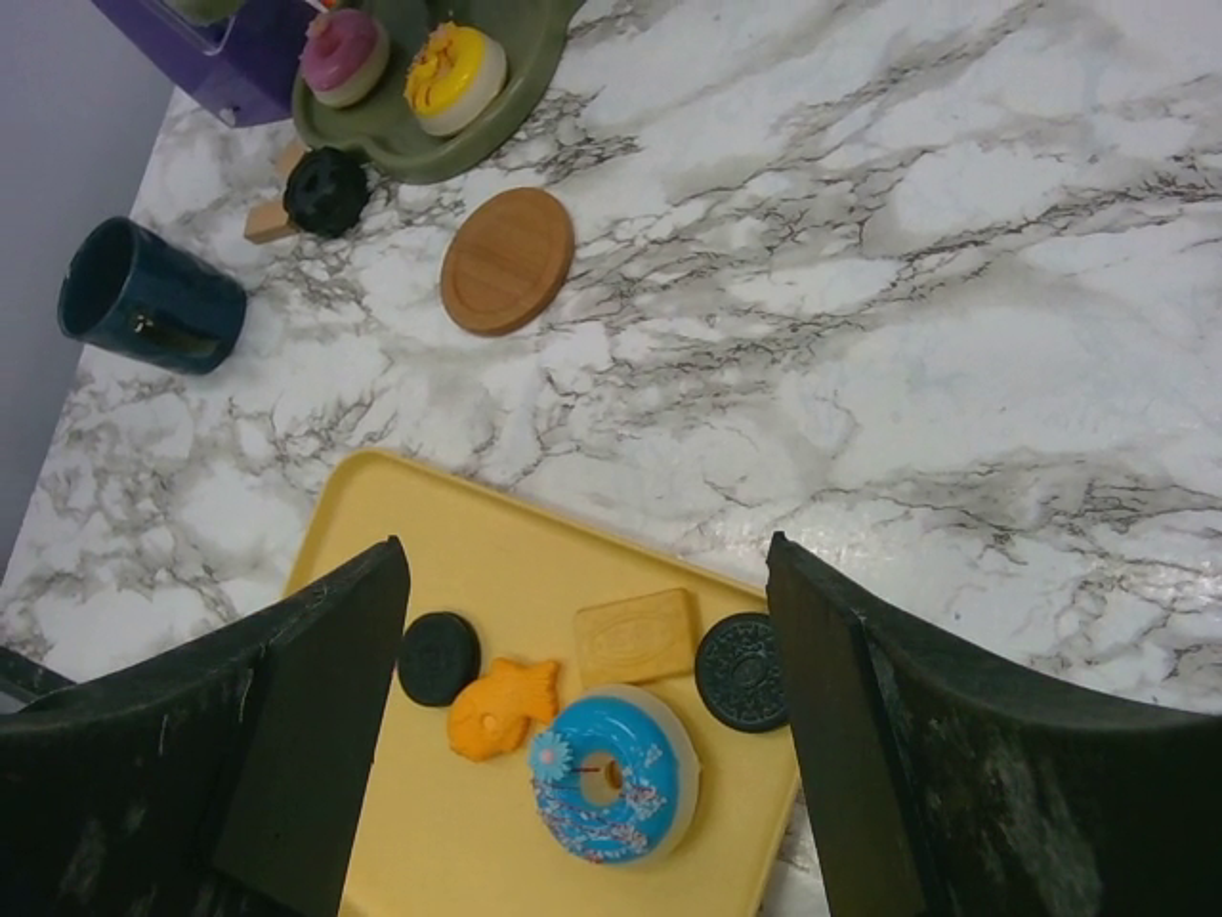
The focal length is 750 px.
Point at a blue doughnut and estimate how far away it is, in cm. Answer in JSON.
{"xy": [621, 812], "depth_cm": 28.1}
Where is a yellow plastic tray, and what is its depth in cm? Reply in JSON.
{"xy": [451, 839], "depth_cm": 34.9}
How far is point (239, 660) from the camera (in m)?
0.09
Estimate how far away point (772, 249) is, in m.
0.35
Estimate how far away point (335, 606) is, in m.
0.11
